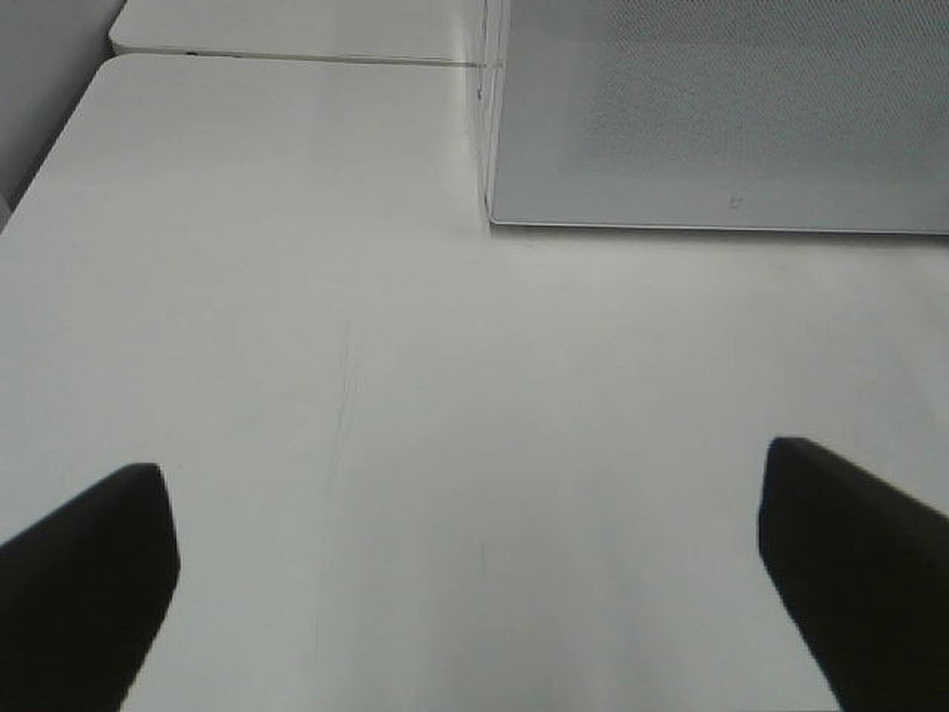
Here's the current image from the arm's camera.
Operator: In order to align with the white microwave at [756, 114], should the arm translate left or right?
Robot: right
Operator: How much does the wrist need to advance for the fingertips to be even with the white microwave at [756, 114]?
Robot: 14.6 in
